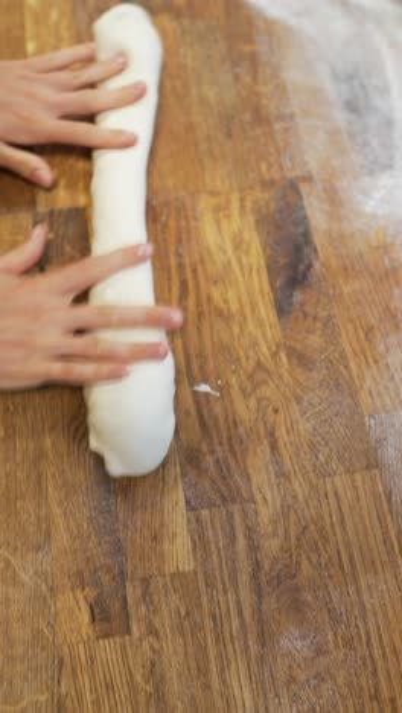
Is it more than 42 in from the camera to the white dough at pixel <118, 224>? no
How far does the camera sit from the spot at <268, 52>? 38 in
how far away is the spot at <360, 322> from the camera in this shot 34 in
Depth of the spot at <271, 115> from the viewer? 37 in
